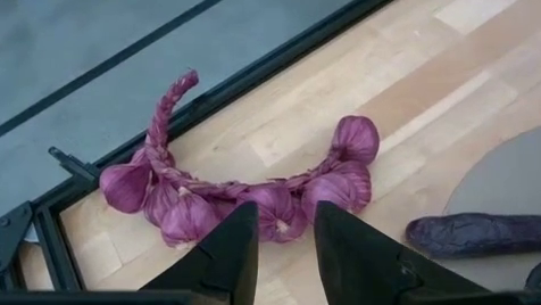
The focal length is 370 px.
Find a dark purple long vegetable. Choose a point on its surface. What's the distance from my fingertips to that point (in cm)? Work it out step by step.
Where the fingertips would meet: at (282, 222), depth ≈ 11.0 cm
Dark purple long vegetable: at (501, 232), depth ≈ 29.7 cm
Forward = object depth − fingertip depth = 29.7 − 11.0 = 18.7 cm
Right of the fingertips ≈ 19.7 cm
Down from the fingertips ≈ 4.1 cm
Distance = √(forward² + right² + down²) = √(18.7² + 19.7² + 4.1²) = 27.5 cm
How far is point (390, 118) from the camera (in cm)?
39.9
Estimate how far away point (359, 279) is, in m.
0.073
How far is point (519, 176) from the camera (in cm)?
34.2
